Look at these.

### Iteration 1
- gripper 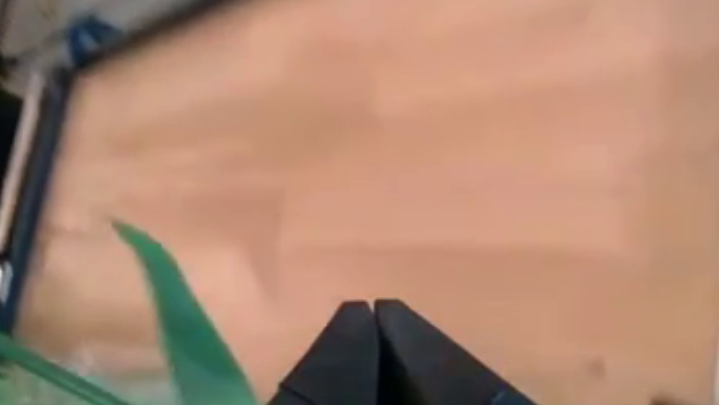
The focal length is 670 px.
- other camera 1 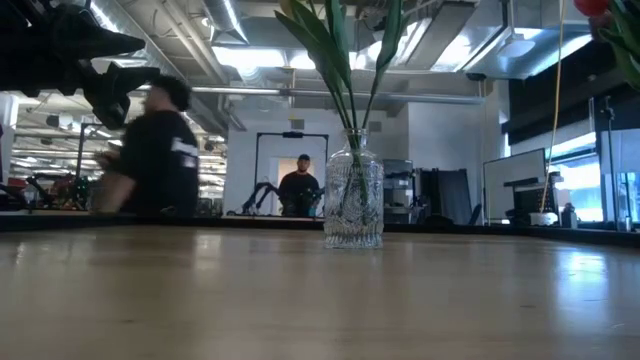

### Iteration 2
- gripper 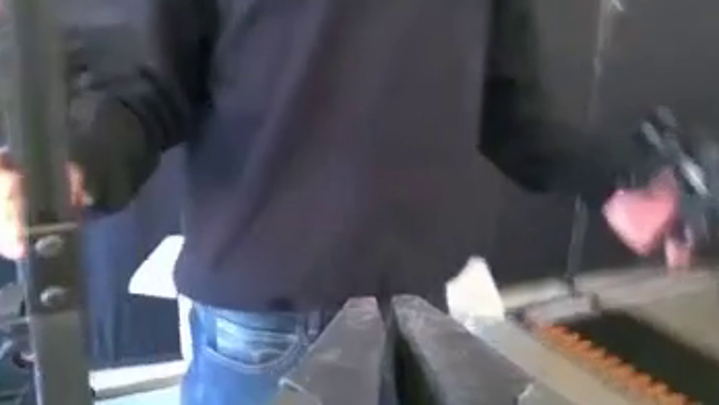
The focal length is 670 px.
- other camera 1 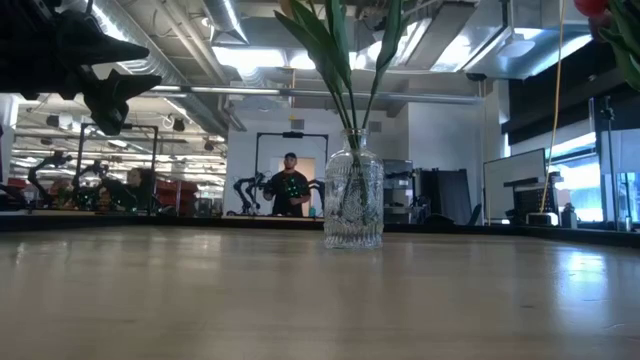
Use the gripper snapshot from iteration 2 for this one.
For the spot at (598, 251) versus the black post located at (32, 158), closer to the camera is the black post located at (32, 158).
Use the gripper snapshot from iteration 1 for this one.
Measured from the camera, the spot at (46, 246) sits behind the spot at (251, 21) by 223 mm.
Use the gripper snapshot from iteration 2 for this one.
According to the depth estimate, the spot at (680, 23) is 2819 mm from the camera.
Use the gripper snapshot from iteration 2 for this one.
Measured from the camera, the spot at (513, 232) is 2954 mm away.
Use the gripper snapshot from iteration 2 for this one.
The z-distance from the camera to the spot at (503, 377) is 76 mm.
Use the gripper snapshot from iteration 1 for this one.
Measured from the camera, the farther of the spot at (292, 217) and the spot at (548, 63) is the spot at (292, 217).
